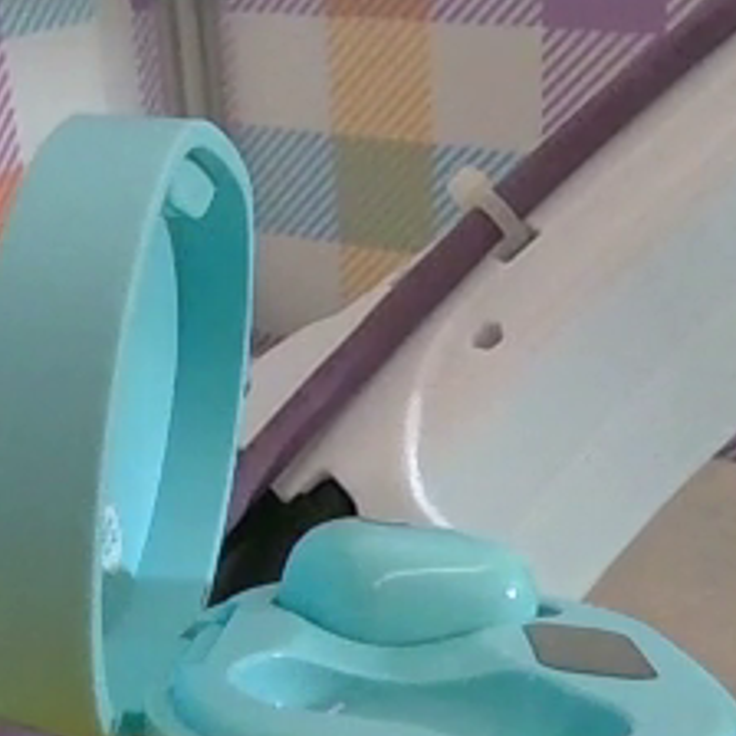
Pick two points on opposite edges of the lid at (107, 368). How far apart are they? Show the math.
True size ≈ 3.5 cm
Opposite edges: (50, 729), (148, 119)
Size in pixels = sqrt((148 - 50)^2 + (729 - 119)^2) = 618 px
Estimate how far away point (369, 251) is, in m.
1.003
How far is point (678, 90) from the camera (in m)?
0.231
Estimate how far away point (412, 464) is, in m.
0.199
